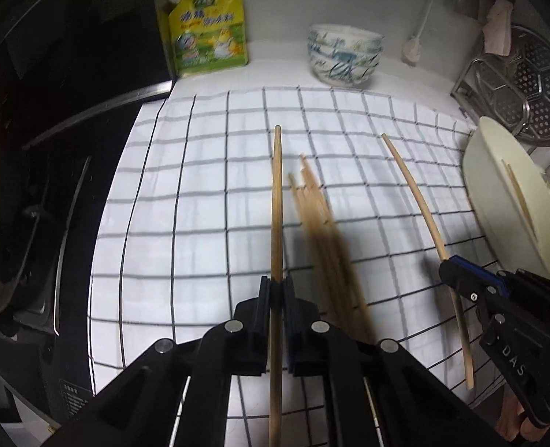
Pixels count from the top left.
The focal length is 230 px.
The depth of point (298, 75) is 325 millimetres.
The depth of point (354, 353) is 63 millimetres.
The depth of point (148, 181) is 206 millimetres.
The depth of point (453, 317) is 161 millimetres.
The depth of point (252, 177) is 216 millimetres.
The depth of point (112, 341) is 131 millimetres.
